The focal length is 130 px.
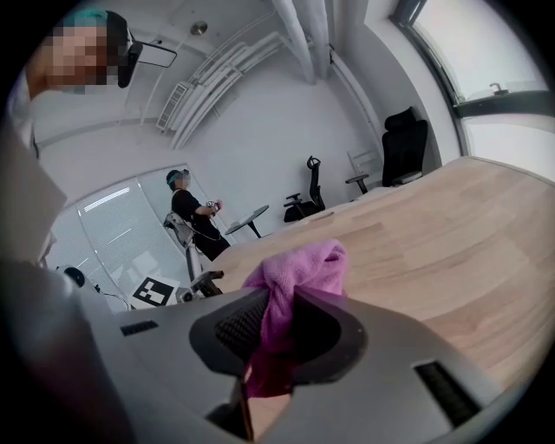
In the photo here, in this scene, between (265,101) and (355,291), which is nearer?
(355,291)

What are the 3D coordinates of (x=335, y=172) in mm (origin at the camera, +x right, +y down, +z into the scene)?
(803, -747, 1780)

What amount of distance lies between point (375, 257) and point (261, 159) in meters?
2.19

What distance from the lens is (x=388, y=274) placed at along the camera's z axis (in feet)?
0.51

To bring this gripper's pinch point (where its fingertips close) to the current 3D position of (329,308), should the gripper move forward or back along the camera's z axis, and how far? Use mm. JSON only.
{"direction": "back", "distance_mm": 39}

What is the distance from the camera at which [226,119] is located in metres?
1.86

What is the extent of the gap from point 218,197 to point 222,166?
2.151 ft

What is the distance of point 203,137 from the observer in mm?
2125

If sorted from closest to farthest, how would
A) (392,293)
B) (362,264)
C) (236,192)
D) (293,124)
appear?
(392,293)
(362,264)
(293,124)
(236,192)

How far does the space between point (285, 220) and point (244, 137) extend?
5.134 feet

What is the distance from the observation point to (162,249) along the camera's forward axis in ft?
5.25

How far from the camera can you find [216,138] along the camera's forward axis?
2.06 meters

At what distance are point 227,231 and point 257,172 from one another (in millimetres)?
1119

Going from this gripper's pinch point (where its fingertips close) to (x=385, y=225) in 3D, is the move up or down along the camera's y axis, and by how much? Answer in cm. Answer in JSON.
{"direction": "up", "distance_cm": 4.6}

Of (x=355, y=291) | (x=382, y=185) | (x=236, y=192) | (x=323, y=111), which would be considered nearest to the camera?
(x=355, y=291)

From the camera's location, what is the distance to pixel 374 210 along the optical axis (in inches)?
12.83

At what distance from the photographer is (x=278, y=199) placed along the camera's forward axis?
7.353ft

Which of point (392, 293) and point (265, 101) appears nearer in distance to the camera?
point (392, 293)

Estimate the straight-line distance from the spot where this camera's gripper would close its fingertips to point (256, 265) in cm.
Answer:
33.1

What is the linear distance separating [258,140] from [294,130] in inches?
23.23

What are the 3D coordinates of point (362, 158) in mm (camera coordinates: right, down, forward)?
(1143, -898, 1540)

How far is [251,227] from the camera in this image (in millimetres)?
1972

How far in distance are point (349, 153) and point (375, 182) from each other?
0.58 metres

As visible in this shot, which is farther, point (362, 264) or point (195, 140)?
point (195, 140)

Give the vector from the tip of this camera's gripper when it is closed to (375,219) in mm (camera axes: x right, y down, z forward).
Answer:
(246, -60, 184)

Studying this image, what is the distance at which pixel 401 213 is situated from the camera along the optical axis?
0.798ft

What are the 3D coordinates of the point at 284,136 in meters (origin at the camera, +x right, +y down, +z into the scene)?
(0.064, -1.298, 1.764)
